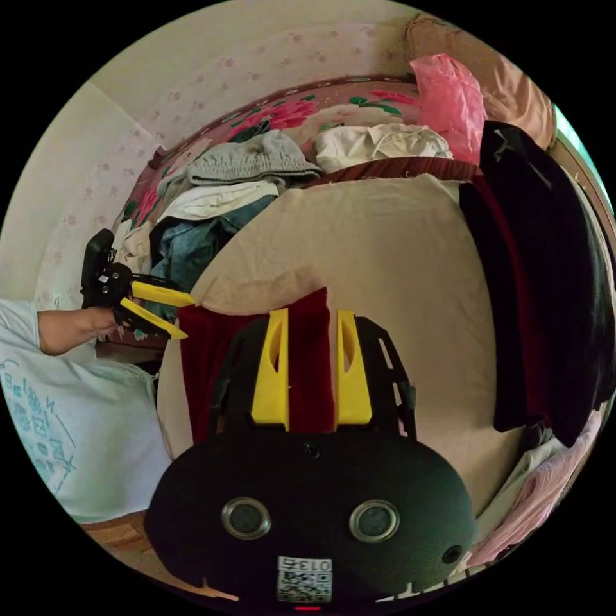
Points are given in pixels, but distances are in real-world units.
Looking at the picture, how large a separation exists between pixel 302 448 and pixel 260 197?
0.469 m

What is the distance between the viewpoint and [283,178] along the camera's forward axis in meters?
0.380

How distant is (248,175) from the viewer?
1.148ft

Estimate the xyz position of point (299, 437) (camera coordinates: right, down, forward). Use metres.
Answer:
(-0.003, 0.039, 0.048)

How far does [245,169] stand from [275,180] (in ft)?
0.274

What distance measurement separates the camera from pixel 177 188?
15.23 inches

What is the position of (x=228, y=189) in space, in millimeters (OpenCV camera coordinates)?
(-196, -297, 351)

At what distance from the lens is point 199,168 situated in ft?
0.987

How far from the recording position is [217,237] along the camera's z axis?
15.64 inches

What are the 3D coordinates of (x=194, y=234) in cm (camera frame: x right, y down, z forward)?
(-28.7, -19.2, 36.7)

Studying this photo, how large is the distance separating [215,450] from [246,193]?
1.563 feet

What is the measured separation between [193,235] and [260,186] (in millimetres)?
207

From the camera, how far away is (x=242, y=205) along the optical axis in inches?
14.32

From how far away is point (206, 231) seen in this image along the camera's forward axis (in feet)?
1.218

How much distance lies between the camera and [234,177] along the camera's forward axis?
34.3cm

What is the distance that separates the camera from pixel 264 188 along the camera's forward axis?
0.373 m

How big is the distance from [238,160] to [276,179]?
0.379 feet

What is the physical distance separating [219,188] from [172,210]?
0.423 ft
